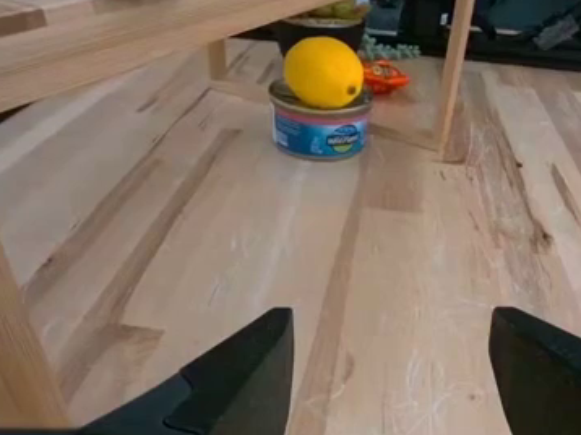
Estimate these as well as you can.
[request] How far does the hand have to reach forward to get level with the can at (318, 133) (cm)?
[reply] 31.6 centimeters
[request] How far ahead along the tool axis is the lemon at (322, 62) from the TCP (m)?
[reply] 0.309 meters
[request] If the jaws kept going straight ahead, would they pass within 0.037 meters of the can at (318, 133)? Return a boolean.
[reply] true
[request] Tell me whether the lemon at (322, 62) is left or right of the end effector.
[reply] left
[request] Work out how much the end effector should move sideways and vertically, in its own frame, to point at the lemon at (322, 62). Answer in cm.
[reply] left 1.9 centimeters, up 5.0 centimeters
